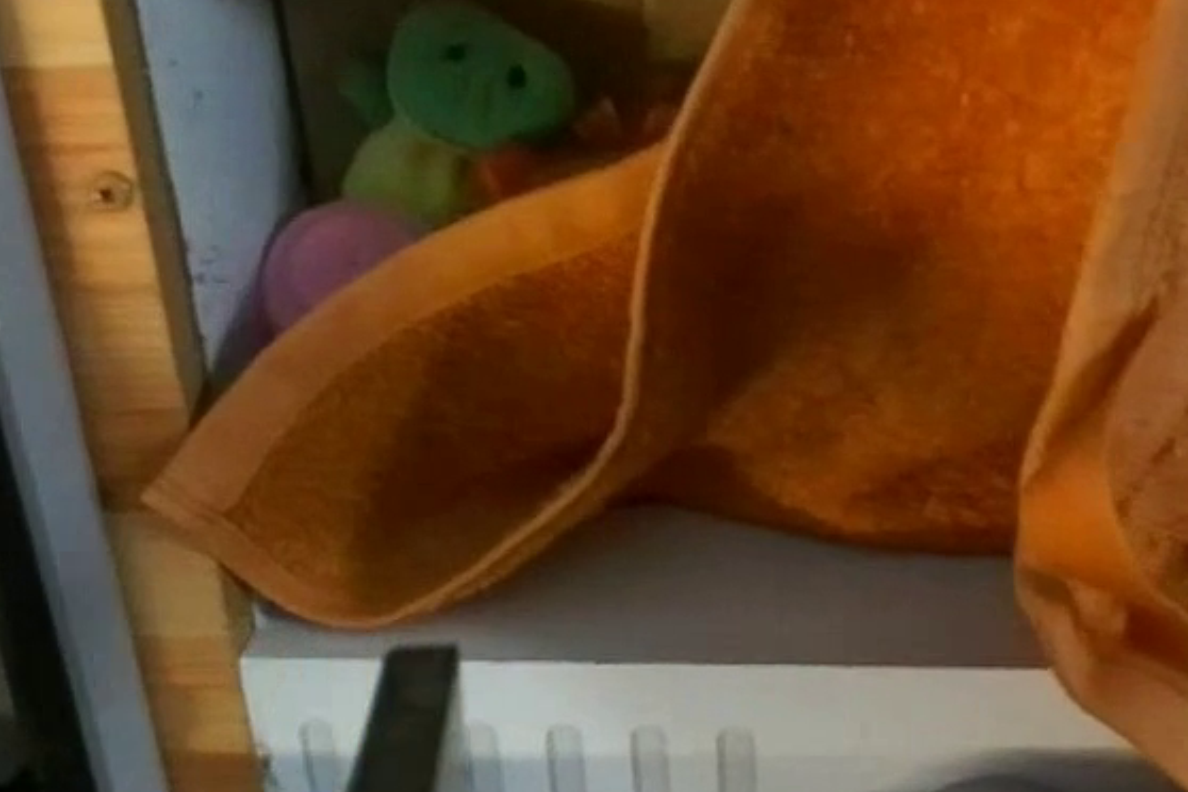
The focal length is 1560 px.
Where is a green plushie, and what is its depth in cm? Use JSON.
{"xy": [463, 94], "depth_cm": 34.2}
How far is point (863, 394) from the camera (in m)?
0.348
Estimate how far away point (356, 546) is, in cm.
34.9
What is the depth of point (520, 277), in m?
0.326
